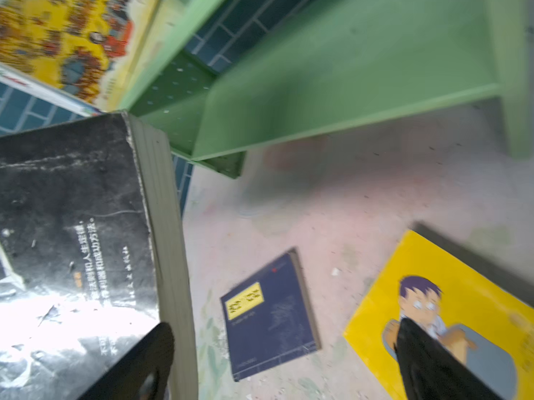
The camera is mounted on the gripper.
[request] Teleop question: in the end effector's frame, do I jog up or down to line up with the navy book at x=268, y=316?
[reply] down
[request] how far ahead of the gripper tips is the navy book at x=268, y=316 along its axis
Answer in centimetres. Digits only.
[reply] 21
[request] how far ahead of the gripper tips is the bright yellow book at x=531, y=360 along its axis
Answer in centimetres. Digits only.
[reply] 5
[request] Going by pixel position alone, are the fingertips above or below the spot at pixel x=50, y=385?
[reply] above
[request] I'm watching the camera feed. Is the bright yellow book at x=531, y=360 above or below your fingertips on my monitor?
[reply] below
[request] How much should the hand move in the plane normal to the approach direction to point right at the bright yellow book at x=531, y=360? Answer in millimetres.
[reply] right 191, down 101
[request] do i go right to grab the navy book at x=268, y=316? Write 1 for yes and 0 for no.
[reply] 0
